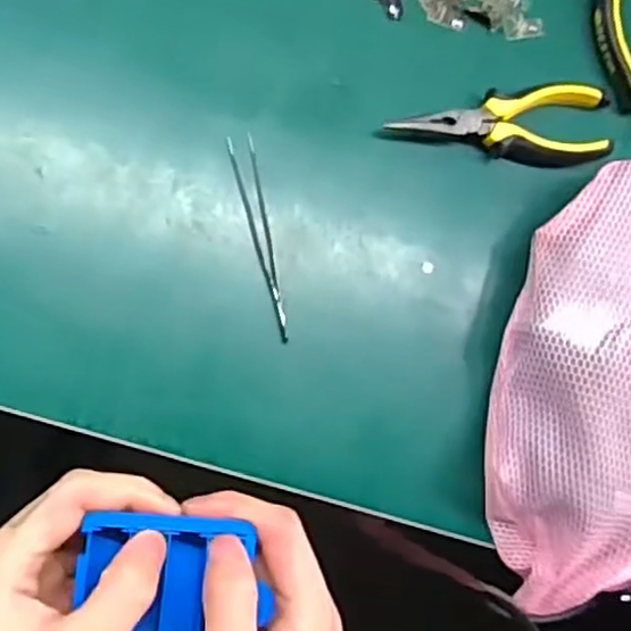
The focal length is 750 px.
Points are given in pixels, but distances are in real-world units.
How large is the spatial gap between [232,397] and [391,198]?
168mm

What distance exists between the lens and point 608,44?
0.524 metres

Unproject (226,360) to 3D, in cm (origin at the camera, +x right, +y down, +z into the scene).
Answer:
(-5.5, 2.7, 46.3)

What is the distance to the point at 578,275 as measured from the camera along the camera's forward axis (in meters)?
0.459

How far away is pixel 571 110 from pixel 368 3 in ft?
0.519

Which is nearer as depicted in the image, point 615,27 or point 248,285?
point 248,285

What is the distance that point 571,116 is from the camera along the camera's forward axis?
53.3 centimetres

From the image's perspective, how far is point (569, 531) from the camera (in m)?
0.457

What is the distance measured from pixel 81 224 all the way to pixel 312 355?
165mm

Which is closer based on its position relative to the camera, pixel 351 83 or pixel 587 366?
pixel 587 366

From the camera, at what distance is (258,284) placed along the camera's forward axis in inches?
18.50

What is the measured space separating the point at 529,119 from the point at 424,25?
9.6 cm

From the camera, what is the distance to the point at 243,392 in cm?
46.4

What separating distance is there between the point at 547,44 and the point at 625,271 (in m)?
0.173

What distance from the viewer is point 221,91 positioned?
479 mm

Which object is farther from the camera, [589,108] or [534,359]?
[589,108]

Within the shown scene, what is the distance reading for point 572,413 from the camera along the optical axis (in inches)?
17.49

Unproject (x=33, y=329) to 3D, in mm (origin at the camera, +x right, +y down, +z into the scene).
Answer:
(-173, 8, 449)

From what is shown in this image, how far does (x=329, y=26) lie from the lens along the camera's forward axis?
49.9cm

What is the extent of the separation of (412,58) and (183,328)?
9.52 inches

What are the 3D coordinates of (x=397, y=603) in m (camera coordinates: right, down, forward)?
(0.120, 0.434, 1.197)
